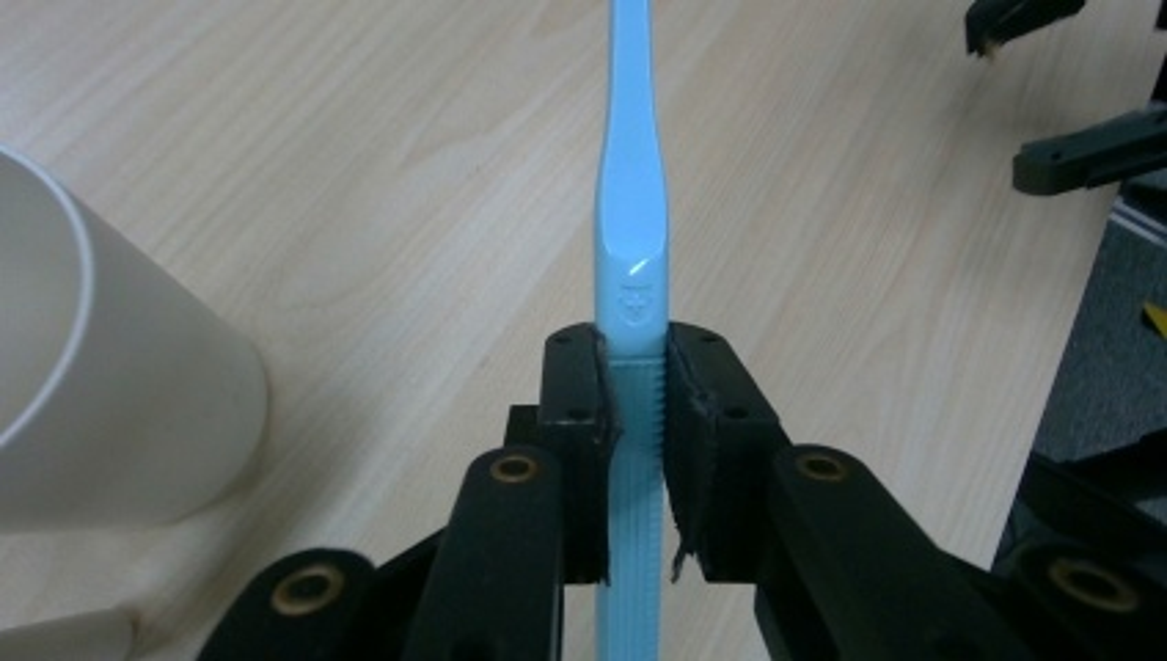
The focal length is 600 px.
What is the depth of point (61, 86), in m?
0.229
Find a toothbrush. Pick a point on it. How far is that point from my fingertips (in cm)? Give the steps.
Where the fingertips would meet: at (634, 370), depth ≈ 11.4 cm
Toothbrush: at (628, 191), depth ≈ 9.3 cm
Ahead = object depth - fingertip depth = 9.3 - 11.4 = -2.1 cm
Right of the fingertips ≈ -0.3 cm
Down from the fingertips ≈ -2.9 cm
Total distance = √(ahead² + right² + down²) = √((-2.1)² + (-0.3)² + (-2.9)²) = 3.6 cm
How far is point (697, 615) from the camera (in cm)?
19.4
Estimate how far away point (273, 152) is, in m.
0.230
